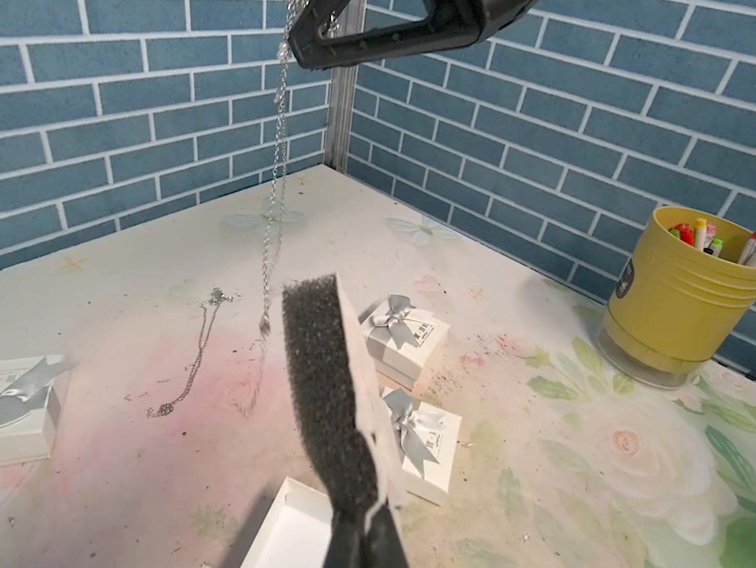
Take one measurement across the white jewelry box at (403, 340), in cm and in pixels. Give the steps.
Real span ≈ 7.1 cm
Opposite edges: (367, 317), (430, 358)
Span in pixels = √((430 - 367)² + (358 - 317)²) = 75 px
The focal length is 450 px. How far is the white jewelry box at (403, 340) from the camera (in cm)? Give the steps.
Distance from the camera = focal length × real span / span in pixels = 450 × 7.1 / 75 = 42.6 cm
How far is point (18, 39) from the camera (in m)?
0.44
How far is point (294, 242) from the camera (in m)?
0.61
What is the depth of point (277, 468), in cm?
35.6
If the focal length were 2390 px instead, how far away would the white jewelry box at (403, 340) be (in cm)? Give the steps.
Distance from the camera = focal length × real span / span in pixels = 2390 × 7.1 / 75 = 226.3 cm
